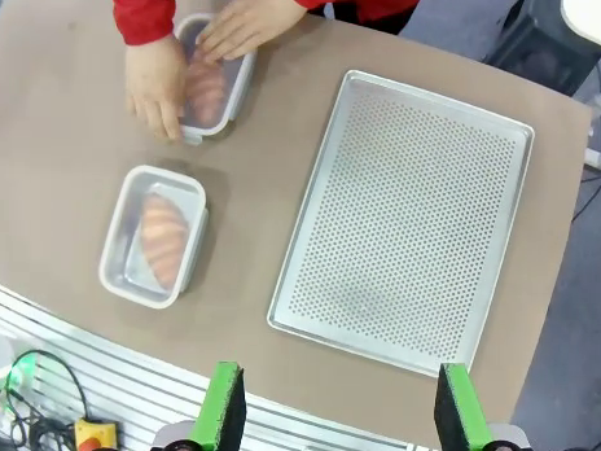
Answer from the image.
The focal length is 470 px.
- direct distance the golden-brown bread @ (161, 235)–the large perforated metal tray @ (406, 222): 35.8 cm.
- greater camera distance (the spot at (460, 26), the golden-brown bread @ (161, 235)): The spot at (460, 26).
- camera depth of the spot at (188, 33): 71.0 cm.
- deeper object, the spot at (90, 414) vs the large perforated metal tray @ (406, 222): The spot at (90, 414).
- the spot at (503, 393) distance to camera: 63.5 cm.
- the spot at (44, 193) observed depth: 74.8 cm.
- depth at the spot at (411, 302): 66.2 cm.
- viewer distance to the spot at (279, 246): 69.3 cm.
